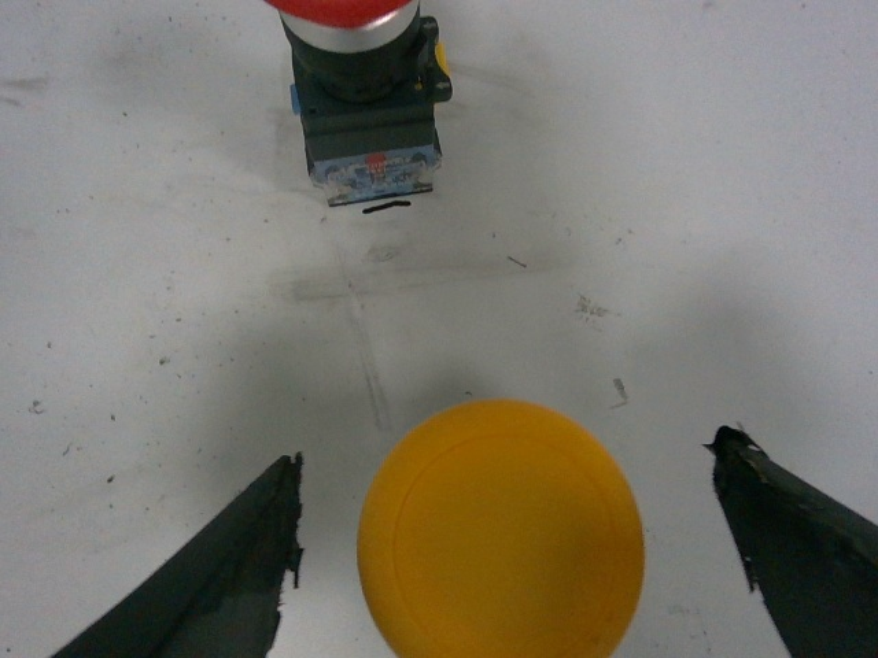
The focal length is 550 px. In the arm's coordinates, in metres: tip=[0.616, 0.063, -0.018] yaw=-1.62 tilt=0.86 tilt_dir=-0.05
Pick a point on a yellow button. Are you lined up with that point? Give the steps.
Yellow button: pixel (501, 542)
Where the gripper would land if lowered vertically: (482, 458)
Offset right in the image ≈ 0.001 m
Offset up in the image ≈ -0.014 m
Image right, in the arm's axes = (cos(yaw), sin(yaw)) = (cos(-1.62), sin(-1.62)) = (-0.049, -0.999)
Image up, in the arm's axes = (-sin(yaw), cos(yaw)) = (0.999, -0.049)
Move = offset right · image right + offset up · image up = 0.001 · (-0.049, -0.999) + (-0.014) · (0.999, -0.049) = (-0.014, 0.000) m
New position = tip + move = (0.616, 0.063) + (-0.014, 0.000) = (0.602, 0.063) m
Distance to move = √((-0.014)² + 0.000²) = 0.014 m
Lined up (within 0.02 m)? 0.014 < 0.02, so yes
